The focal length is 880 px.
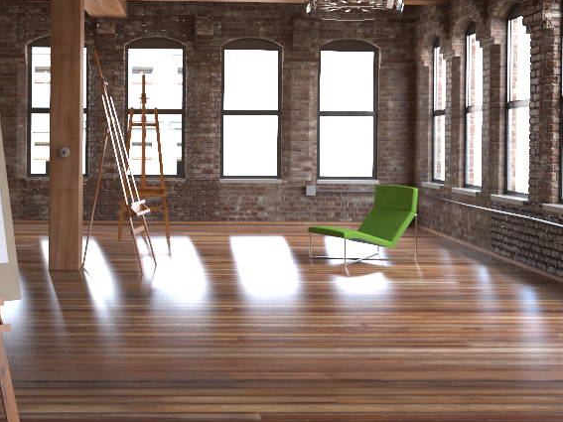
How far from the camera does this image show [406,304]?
7.04 meters

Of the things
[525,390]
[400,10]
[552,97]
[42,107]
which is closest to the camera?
[525,390]

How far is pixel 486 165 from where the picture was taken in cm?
1038

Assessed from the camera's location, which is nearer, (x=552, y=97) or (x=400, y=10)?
(x=400, y=10)

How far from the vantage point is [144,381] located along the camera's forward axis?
4642mm

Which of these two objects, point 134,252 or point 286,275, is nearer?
point 286,275

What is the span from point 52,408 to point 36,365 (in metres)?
0.81

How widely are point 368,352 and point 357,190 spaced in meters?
8.25

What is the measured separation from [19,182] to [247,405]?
9.61m

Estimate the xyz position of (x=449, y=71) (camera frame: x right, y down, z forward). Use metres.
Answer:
(2.22, -1.85, 11.76)

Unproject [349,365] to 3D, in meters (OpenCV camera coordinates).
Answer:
(0.38, 0.87, 5.08)

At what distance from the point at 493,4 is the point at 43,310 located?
618 cm

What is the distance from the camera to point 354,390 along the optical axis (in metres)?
4.59

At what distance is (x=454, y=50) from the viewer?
11534 millimetres

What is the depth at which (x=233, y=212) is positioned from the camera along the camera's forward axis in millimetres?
13402

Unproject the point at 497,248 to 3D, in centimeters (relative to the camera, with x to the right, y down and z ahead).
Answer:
(239, 41, 1001)

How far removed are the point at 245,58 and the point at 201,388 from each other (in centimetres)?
945

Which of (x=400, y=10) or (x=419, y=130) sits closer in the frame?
(x=400, y=10)

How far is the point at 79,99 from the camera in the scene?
8.30 m

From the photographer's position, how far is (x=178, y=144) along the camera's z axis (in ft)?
43.9

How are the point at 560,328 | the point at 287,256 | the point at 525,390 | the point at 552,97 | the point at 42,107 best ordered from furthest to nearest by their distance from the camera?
the point at 42,107
the point at 287,256
the point at 552,97
the point at 560,328
the point at 525,390

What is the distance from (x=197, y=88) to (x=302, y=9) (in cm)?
200

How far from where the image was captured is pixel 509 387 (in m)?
4.73
